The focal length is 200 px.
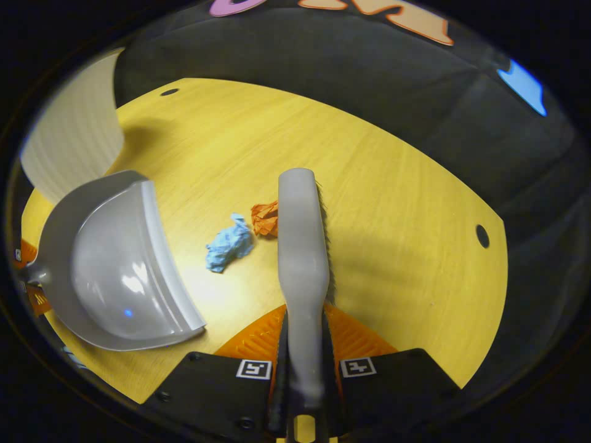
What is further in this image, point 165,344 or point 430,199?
point 430,199

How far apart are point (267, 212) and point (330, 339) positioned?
4.74 inches

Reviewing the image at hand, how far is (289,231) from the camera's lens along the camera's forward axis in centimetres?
13.6

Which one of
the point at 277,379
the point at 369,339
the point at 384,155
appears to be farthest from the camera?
the point at 384,155

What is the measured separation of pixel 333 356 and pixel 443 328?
180 mm

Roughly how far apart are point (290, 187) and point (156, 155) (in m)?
0.216

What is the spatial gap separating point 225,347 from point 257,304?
69 millimetres

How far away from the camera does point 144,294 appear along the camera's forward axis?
0.445 feet

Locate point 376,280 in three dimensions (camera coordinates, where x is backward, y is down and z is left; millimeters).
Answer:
(-171, 61, -76)

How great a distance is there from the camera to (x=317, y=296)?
0.365 feet

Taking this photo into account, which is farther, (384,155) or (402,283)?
(384,155)

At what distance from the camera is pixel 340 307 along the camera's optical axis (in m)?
0.154

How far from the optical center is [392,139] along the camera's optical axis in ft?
1.009

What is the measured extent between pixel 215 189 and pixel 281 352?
18.2 centimetres

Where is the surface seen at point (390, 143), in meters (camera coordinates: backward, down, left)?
(-0.300, -0.156, -0.161)

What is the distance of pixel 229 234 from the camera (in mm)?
162

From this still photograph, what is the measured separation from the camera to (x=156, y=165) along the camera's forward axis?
21.2cm

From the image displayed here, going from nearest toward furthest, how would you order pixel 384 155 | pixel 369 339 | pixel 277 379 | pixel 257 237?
pixel 277 379 → pixel 369 339 → pixel 257 237 → pixel 384 155

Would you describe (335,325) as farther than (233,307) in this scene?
No

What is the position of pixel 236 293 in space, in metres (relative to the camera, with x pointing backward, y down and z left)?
(-0.151, 0.065, 0.049)

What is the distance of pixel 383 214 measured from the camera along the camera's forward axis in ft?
0.698

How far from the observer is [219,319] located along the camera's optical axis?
138 mm

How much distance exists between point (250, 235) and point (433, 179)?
0.982ft
